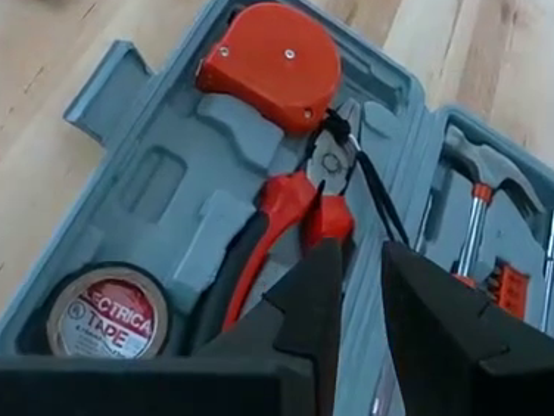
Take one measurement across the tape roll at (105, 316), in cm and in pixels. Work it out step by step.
Actual span ≈ 4.1 cm
Edge pixels: (49, 311), (168, 311)
Span in the image = 168 - 49 = 119 px
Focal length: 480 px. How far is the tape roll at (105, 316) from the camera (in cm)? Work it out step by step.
Distance = focal length · actual span / span in the image = 480 · 4.1 / 119 = 16.5 cm
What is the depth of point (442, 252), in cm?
24.8
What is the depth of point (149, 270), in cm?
19.1
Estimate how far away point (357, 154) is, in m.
0.234
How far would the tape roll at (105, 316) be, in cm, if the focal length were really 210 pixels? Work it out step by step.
Distance = focal length · actual span / span in the image = 210 · 4.1 / 119 = 7.2 cm
